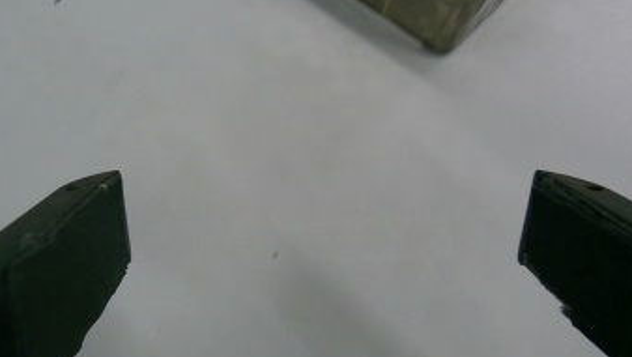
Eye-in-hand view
Prompt: Say the depth of the point at (85, 350).
Response: The point at (85, 350) sits 13.4 centimetres from the camera.

Prompt: Say the depth of the point at (545, 38).
Response: The point at (545, 38) sits 24.3 centimetres from the camera.

Prompt: Say the depth of the point at (290, 247).
Response: The point at (290, 247) sits 16.2 centimetres from the camera.

Prompt: Say the depth of the point at (472, 316).
Response: The point at (472, 316) sits 16.2 centimetres from the camera.

Prompt: Say the depth of the point at (4, 185).
Response: The point at (4, 185) sits 15.3 centimetres from the camera.

Prompt: Say the depth of the point at (373, 236).
Response: The point at (373, 236) sits 17.0 centimetres from the camera.

